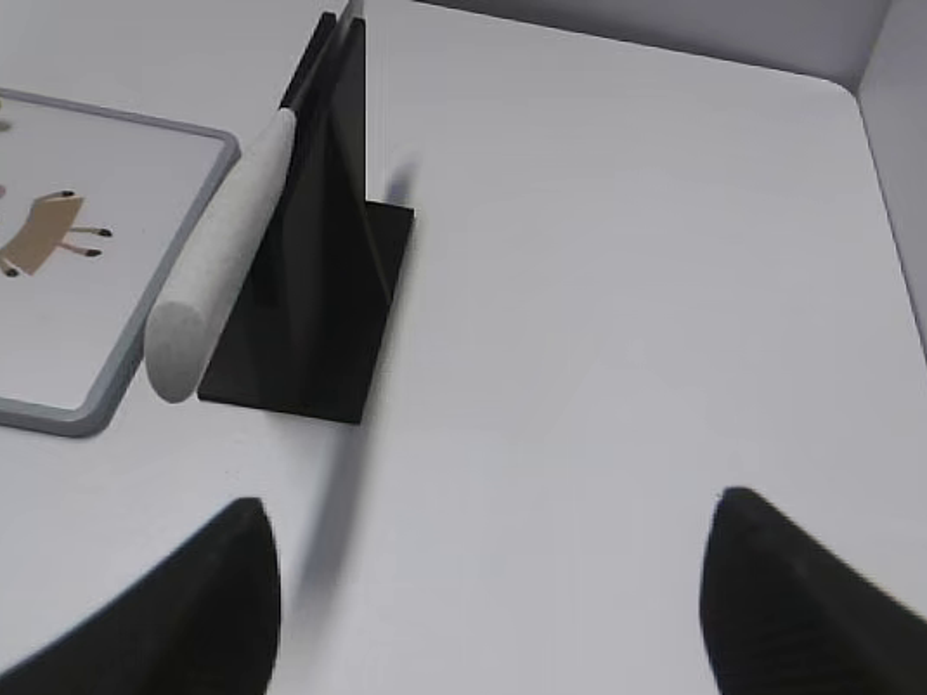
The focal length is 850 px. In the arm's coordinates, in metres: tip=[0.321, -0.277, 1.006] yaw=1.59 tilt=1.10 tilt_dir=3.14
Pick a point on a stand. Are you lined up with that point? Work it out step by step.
Stand: at (321, 262)
Going straight down, the gripper lands: below the image
Gap right in the image ~ -0.070 m
Gap up in the image ~ 0.241 m
Image right, in the arm's axes = (cos(yaw), sin(yaw)) = (cos(1.59), sin(1.59)) = (-0.019, 1.000)
Image up, in the arm's axes = (-sin(yaw), cos(yaw)) = (-1.000, -0.019)
Move = gap right * image right + gap up * image up = -0.070 * (-0.019, 1.000) + 0.241 * (-1.000, -0.019) = (-0.240, -0.075) m
Goal = tip + move = (0.321, -0.277) + (-0.240, -0.075) = (0.081, -0.352) m
Length of the move = sqrt((-0.240)**2 + (-0.075)**2) = 0.251 m
Lined up (within 0.02 m)? 0.251 >= 0.02, so no
